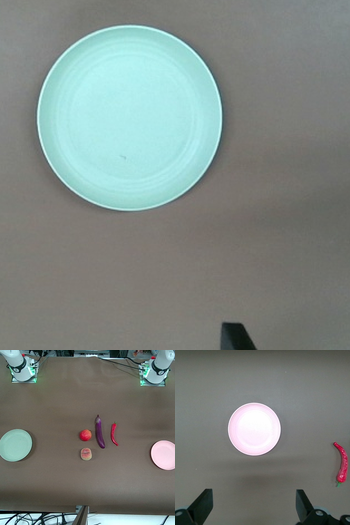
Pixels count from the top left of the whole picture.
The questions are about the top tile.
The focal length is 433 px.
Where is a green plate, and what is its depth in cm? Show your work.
Pixel: (130, 117)
Endpoints: (37, 118), (222, 118)
Apparent span = 222 − 37 = 185 px
Physical span ≈ 22.6 cm
Distance = focal length × physical span / apparent span = 433 × 22.6 / 185 = 52.9 cm
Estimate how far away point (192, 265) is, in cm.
58.3
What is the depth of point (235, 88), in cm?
54.1
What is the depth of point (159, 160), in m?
0.554
